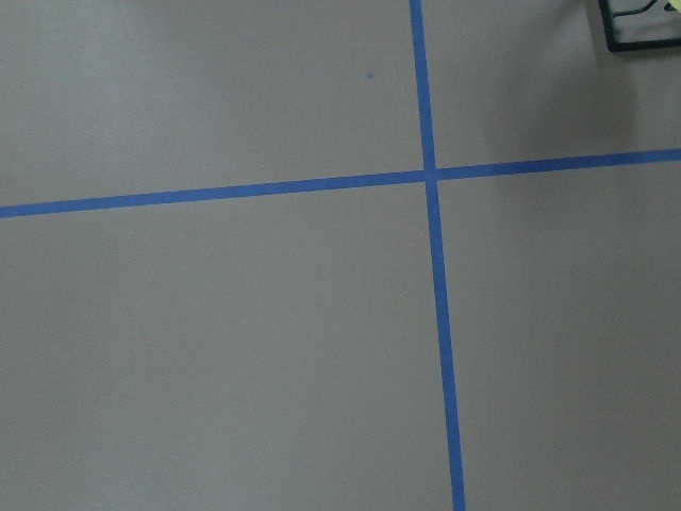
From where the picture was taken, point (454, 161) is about 0.42 m away.
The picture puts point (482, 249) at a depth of 0.41 m.
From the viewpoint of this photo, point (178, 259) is 0.43 m away.
